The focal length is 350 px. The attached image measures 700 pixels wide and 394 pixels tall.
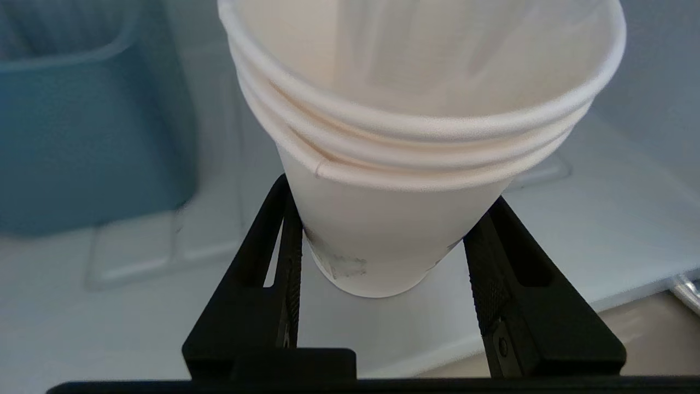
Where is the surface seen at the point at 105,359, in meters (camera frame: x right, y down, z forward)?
(-0.091, 0.061, 0.131)

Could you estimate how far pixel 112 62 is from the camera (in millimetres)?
110

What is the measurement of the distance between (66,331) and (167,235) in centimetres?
5.0

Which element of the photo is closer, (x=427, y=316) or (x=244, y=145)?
(x=427, y=316)

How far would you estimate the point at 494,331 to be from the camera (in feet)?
0.298

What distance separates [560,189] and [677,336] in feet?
0.328

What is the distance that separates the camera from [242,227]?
0.164 metres

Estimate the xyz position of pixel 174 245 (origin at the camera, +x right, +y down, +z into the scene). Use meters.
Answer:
(-0.078, 0.023, 0.157)

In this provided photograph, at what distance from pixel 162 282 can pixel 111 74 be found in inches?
3.26

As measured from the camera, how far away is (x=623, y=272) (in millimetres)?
151

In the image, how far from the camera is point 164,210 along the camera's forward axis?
0.540 ft

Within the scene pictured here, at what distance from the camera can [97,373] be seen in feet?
0.427

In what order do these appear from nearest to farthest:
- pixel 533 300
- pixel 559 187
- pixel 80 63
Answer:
pixel 533 300, pixel 80 63, pixel 559 187

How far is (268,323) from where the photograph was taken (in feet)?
0.253

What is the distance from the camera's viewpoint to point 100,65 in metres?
0.109

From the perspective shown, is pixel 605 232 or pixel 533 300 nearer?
pixel 533 300

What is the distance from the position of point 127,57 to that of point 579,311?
0.479 feet
